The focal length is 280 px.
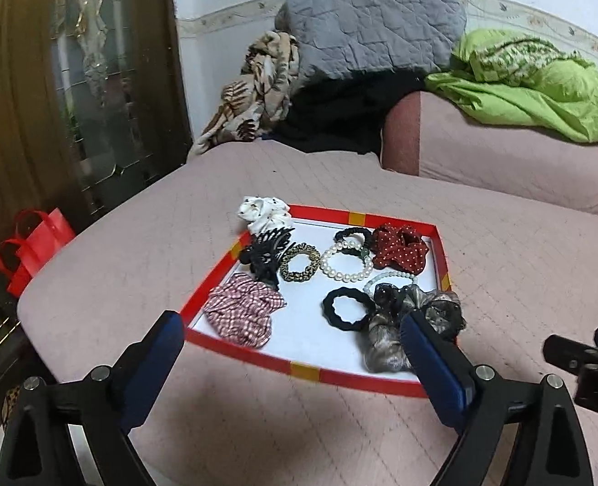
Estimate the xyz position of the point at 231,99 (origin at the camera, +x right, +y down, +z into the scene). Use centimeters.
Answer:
(-20.8, -44.4, 76.8)

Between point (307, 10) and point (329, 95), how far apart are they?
30.7 centimetres

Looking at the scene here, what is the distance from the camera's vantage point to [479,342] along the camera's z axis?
0.240m

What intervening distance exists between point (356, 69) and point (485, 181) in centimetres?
47.9

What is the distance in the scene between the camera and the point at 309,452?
17.2 cm

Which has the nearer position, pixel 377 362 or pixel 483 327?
pixel 377 362

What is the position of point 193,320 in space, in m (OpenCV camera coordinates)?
(-0.111, 0.082, 0.273)

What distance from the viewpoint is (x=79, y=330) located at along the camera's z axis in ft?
0.882

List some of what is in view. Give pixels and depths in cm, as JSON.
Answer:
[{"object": "red-rimmed tray", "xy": [308, 369], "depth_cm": 21.3}]

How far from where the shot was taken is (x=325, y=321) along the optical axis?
276 millimetres

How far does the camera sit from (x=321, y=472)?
0.518ft

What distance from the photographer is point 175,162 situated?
3.630 ft

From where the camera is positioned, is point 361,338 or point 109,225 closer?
point 361,338

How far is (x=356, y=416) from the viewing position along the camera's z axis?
0.193 meters

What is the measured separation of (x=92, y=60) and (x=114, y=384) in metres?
1.068

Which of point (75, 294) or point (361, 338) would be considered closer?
point (361, 338)

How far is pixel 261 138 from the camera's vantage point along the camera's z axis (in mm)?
848

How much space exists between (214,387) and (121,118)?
1012mm
